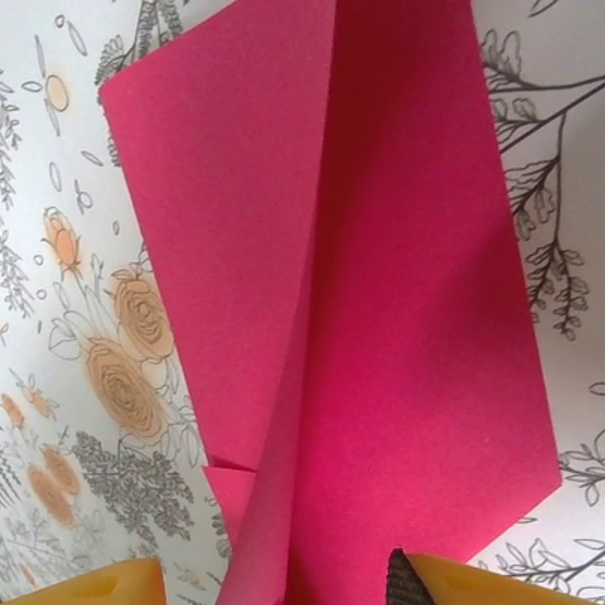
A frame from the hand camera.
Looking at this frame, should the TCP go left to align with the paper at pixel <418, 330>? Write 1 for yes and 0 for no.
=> 0
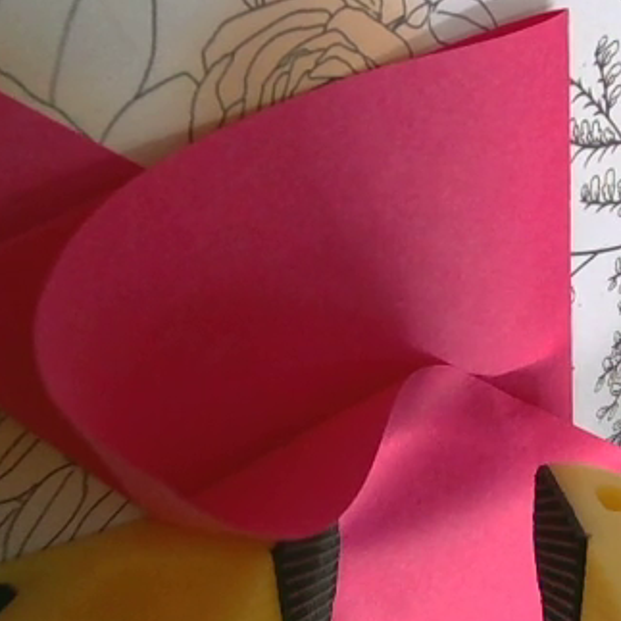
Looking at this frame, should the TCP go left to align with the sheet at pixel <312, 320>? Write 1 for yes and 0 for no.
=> 1
